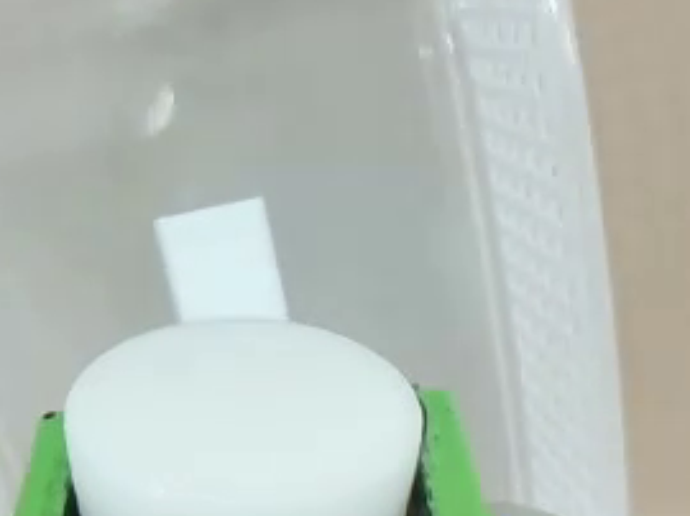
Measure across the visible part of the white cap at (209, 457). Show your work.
True size ≈ 5.2 cm
Opposite edges: (70, 457), (415, 457)
Size in the image = 415 - 70 = 345 px
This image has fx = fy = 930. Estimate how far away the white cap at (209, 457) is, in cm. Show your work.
Depth = focal length · true size / size in the image = 930 · 5.2 / 345 = 14.0 cm
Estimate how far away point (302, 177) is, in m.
0.301
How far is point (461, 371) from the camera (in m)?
0.323
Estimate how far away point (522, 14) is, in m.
0.230
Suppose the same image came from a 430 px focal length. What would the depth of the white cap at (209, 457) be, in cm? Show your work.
Depth = focal length · true size / size in the image = 430 · 5.2 / 345 = 6.5 cm
